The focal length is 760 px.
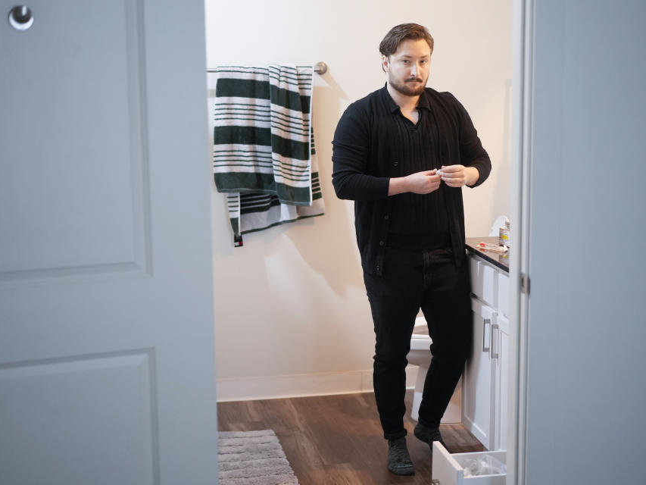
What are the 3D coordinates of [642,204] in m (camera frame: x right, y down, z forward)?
(0.79, -0.09, 1.88)

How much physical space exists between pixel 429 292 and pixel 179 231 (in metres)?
1.30

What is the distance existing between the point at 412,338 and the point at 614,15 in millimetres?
1642

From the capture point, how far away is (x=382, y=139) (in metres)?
2.66

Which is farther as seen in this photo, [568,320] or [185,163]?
[568,320]

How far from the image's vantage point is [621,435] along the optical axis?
6.43 feet

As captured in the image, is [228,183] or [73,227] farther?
[228,183]

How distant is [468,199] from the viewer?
3.68 m

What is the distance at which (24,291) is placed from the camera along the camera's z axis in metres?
1.54

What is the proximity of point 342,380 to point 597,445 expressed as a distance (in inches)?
70.5

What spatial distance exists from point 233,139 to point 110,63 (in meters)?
1.79

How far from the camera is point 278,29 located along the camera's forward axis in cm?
337

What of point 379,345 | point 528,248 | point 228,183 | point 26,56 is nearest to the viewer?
point 26,56

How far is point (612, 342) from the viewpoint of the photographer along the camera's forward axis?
1.92 meters

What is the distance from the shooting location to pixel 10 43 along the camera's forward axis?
58.2 inches

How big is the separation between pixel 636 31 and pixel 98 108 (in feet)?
4.11

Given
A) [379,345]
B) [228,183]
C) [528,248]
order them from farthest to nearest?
[228,183]
[379,345]
[528,248]

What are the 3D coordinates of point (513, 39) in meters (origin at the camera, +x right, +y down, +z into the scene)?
(0.46, -0.49, 1.85)

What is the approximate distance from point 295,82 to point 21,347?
6.78ft

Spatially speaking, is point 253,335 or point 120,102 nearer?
point 120,102

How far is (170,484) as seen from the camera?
168 cm

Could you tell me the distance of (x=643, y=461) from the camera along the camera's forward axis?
198 centimetres

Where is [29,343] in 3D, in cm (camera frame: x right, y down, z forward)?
(-60, 21, 155)
